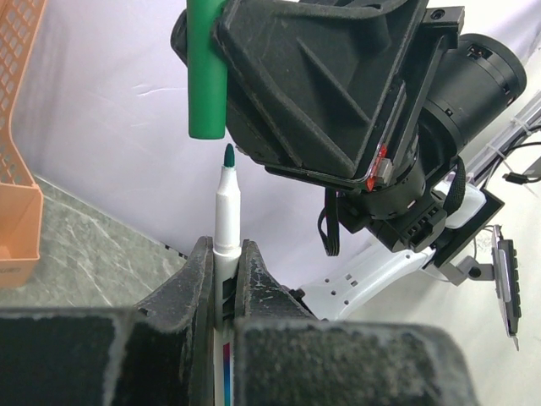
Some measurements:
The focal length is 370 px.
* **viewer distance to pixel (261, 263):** 4 inches
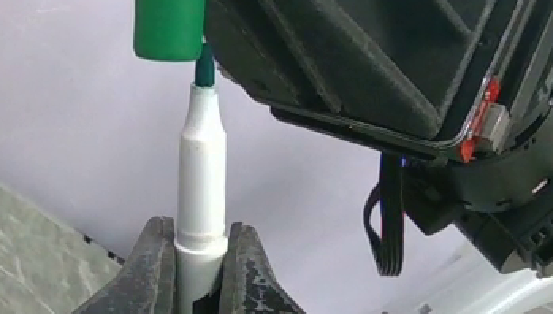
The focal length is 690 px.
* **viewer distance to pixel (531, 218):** 11 inches
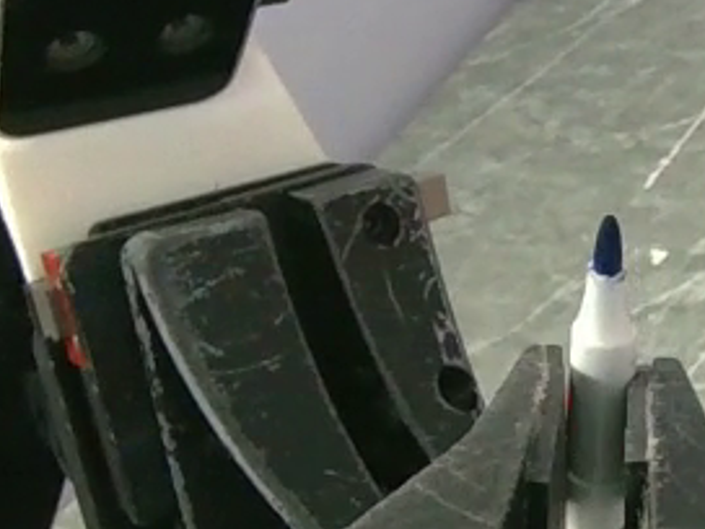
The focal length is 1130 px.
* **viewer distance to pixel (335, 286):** 8 inches
